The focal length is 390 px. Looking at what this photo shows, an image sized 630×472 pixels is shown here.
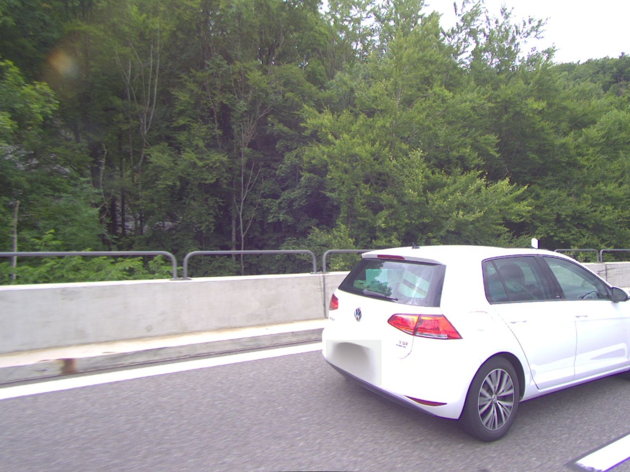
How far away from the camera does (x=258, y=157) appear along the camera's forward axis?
1863 cm

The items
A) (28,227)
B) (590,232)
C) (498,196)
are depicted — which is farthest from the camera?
(590,232)

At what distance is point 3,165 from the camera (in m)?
14.2

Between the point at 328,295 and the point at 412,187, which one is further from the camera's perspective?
the point at 412,187

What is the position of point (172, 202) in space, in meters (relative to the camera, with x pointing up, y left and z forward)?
(1.48, 6.59, 17.99)

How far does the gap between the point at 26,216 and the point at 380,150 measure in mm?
12247

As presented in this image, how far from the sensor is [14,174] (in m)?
14.1

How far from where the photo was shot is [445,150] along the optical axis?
46.8ft

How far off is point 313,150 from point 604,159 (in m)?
18.6

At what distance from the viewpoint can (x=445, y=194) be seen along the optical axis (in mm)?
12691

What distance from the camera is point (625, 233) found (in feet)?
55.6

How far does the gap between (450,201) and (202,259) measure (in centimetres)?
1035

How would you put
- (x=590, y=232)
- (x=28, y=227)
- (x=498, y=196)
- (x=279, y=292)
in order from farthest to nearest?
(x=590, y=232)
(x=28, y=227)
(x=498, y=196)
(x=279, y=292)

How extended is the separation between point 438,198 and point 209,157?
933 centimetres

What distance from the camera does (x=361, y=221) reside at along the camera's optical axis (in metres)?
14.7

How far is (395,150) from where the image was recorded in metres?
13.1

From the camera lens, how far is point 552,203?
686 inches

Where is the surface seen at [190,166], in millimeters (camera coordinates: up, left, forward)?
(2706, 5088, 15893)

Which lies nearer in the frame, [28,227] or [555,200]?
[28,227]

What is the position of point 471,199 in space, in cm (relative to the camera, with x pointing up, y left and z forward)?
(111, -491, 1215)

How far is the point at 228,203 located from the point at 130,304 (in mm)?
13067

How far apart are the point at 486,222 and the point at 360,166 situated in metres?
4.89

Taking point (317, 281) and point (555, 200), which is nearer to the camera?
point (317, 281)
